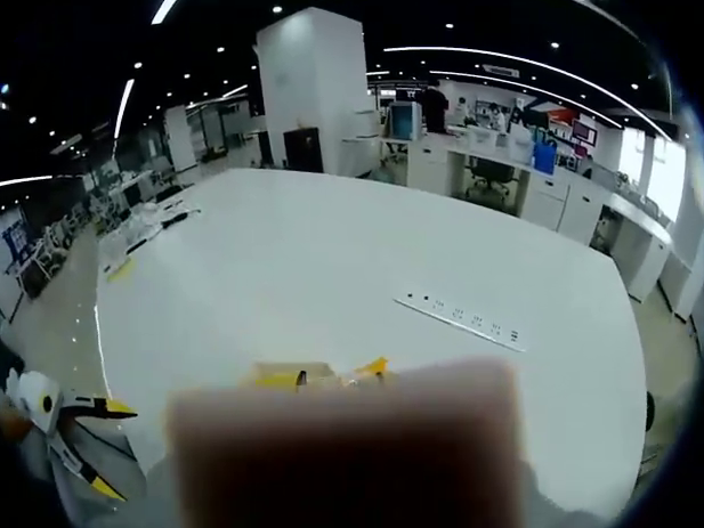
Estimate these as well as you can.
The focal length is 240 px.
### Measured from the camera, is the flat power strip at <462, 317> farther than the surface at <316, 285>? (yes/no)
no

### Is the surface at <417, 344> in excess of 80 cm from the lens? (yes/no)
no

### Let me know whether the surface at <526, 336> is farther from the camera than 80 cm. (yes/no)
no

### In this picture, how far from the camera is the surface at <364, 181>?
around 105.2 cm

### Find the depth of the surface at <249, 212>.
around 85.4 cm

